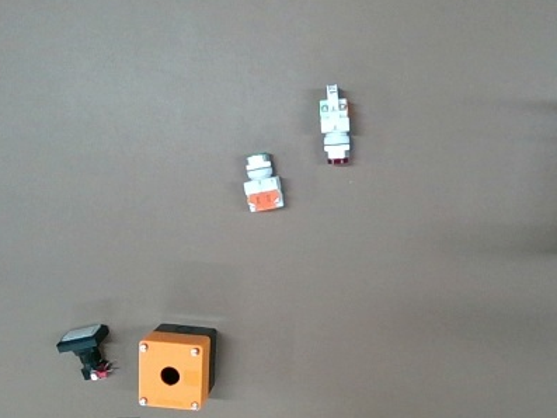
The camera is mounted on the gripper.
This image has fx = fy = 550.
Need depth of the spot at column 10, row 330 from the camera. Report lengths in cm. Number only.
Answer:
69.8
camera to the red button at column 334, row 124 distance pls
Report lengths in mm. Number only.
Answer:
582
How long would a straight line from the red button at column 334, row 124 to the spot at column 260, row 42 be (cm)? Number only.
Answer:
12.8
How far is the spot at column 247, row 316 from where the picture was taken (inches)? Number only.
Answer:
25.8
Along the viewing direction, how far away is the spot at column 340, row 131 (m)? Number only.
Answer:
0.582
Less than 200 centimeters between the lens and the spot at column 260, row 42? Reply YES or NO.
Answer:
YES
